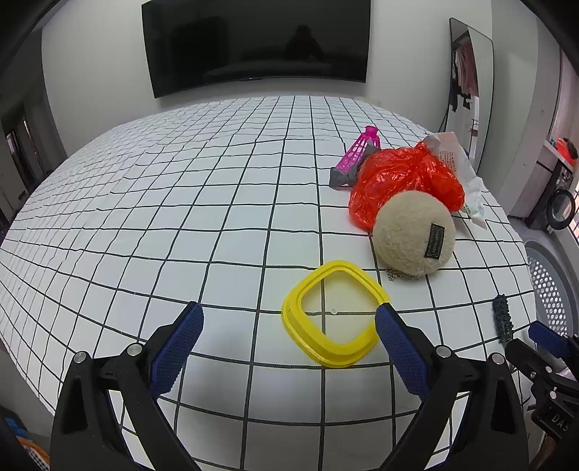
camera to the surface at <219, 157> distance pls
30.7 centimeters.
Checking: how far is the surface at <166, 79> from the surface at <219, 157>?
138.7 centimeters.
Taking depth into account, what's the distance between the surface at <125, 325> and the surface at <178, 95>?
162.8 centimeters.
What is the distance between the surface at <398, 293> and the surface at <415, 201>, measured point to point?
7.2 centimeters.
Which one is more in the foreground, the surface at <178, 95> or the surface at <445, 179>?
The surface at <445, 179>.
